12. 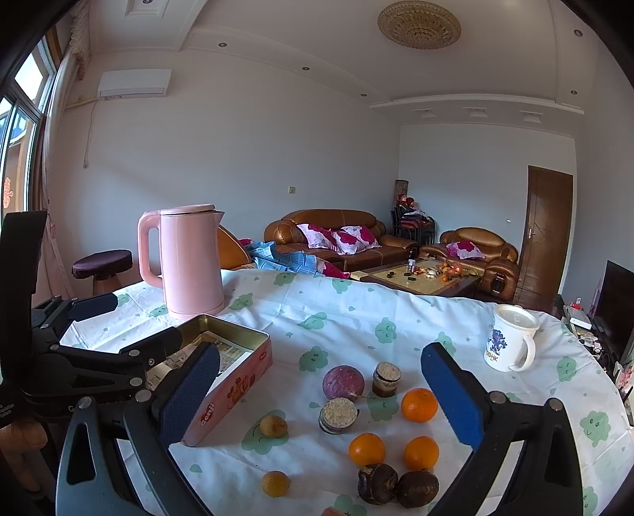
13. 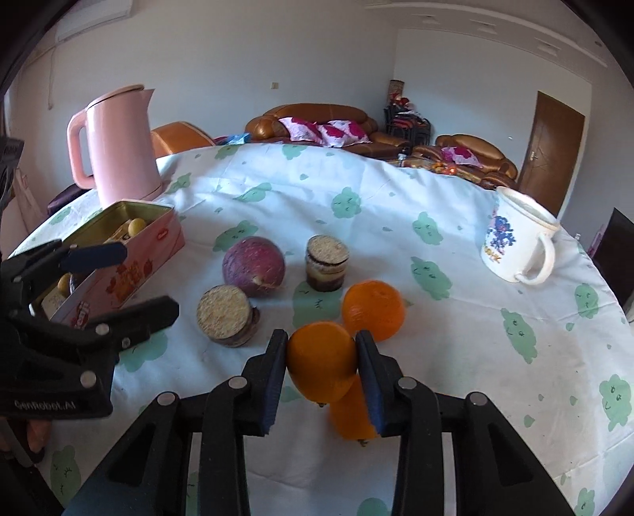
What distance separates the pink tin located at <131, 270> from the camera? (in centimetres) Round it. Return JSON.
{"answer_cm": 18}
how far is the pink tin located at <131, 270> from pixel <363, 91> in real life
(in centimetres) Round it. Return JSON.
{"answer_cm": 417}
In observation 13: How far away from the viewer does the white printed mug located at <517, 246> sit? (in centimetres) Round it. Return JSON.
{"answer_cm": 21}
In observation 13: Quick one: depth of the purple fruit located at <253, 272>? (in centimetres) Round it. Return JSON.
{"answer_cm": 17}
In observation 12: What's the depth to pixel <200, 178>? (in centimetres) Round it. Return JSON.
{"answer_cm": 220}
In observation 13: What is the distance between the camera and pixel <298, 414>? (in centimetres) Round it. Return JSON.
{"answer_cm": 13}
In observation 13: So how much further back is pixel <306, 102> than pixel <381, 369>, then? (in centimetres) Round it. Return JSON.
{"answer_cm": 252}
